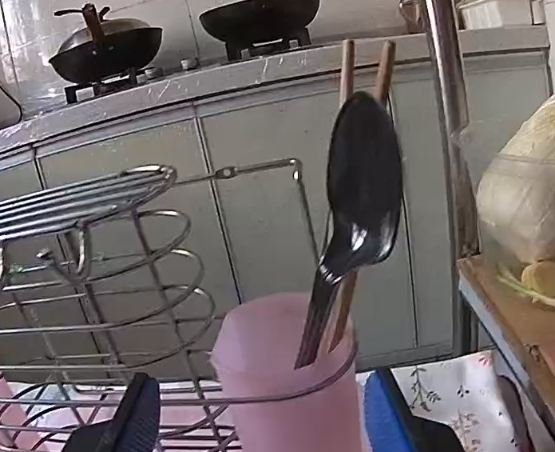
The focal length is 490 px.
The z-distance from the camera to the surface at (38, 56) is 147cm.
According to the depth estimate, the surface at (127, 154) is 102cm from the camera.
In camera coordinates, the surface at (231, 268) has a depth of 109cm.
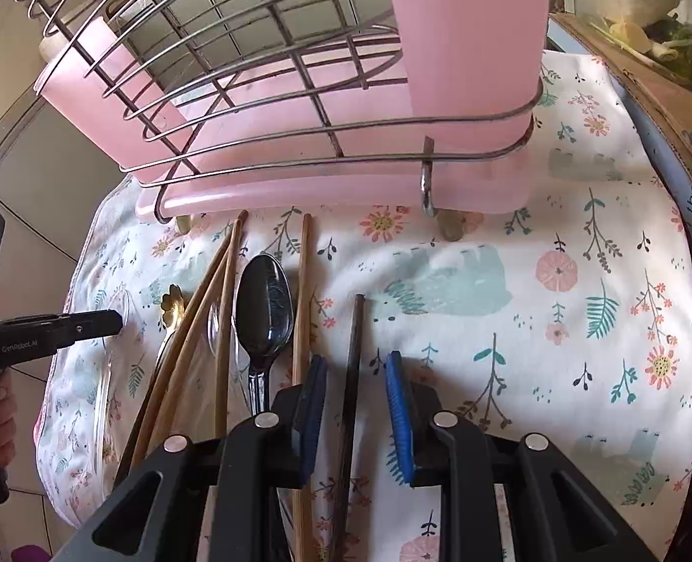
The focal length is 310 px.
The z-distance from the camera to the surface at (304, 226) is 16cm.
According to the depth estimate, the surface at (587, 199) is 12cm from the camera.
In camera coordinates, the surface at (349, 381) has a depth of 12cm.
